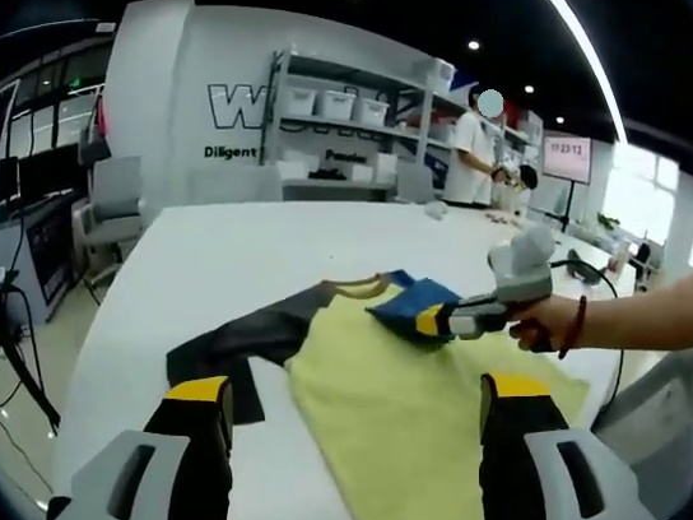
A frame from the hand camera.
Tell me if the table stand shelves at pixel x=321, y=121 is farther away than the folded blue sleeve at pixel x=407, y=298. Reply YES or NO. Answer: YES.
Tell me if the person at pixel x=471, y=157 is farther away than the white table at pixel x=256, y=246. Reply YES or NO. Answer: YES.
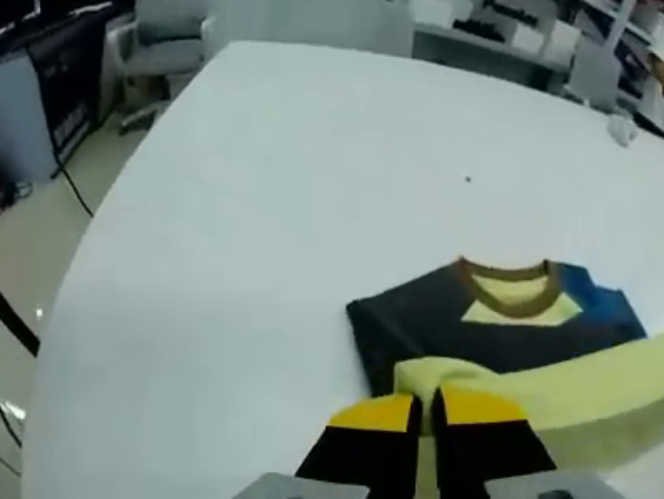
Tell me if the big white table at pixel x=262, y=217 is farther away than the sweater at pixel x=519, y=341. Reply YES or NO. Answer: YES.
Tell me if the spot at x=352, y=32 is farther away than the spot at x=157, y=229. Reply YES or NO. Answer: YES.
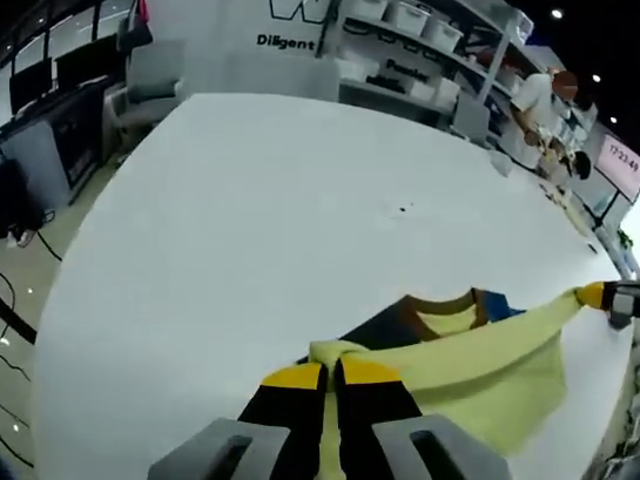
Tell me if the spot at x=344, y=189 is farther away than the wide white tabletop at pixel x=250, y=225. Reply YES or NO. Answer: YES.
Tell me if the spot at x=320, y=190 is farther away than the spot at x=154, y=279. Reply YES or NO. Answer: YES.
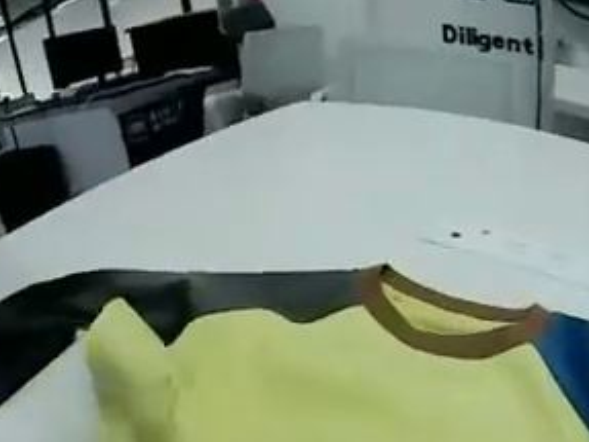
Tell me if the white table at pixel x=329, y=188 is farther away than the spot at x=497, y=107. Reply YES or NO. Answer: NO.
Tell me if the spot at x=491, y=225 is farther away than the spot at x=514, y=264. Reply YES or NO. Answer: YES.
